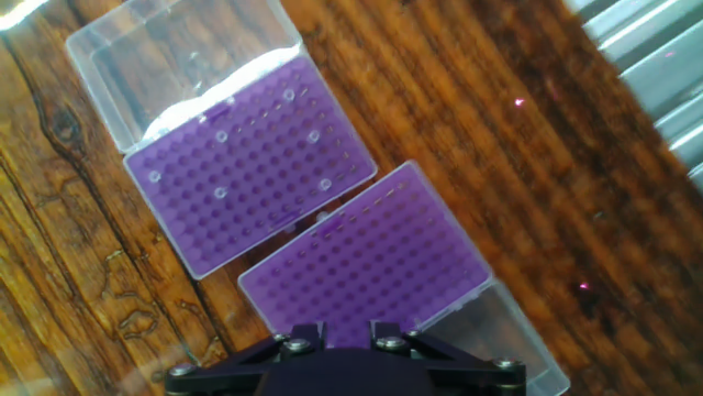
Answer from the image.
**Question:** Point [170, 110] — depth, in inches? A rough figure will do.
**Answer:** 13 inches.

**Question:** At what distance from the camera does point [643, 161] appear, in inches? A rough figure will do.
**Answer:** 13 inches.

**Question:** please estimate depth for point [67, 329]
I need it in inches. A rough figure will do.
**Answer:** 13 inches.

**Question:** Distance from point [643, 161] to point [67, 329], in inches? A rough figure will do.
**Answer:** 16 inches.

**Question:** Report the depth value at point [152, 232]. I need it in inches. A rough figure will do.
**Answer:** 13 inches.

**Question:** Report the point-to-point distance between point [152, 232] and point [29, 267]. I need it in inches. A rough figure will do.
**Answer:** 3 inches.

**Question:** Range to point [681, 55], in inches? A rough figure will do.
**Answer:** 13 inches.

